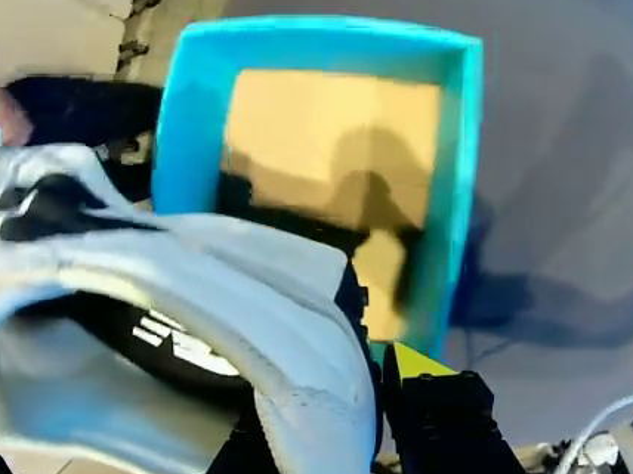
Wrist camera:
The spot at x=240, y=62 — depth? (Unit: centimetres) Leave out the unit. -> 36.2
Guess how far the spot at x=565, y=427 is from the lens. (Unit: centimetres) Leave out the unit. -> 38.7
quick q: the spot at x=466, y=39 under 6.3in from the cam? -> No
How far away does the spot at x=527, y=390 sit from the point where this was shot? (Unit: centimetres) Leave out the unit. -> 39.1
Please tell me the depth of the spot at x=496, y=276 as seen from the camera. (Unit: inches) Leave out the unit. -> 14.8
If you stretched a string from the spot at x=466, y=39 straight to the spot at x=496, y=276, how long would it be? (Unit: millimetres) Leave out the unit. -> 308
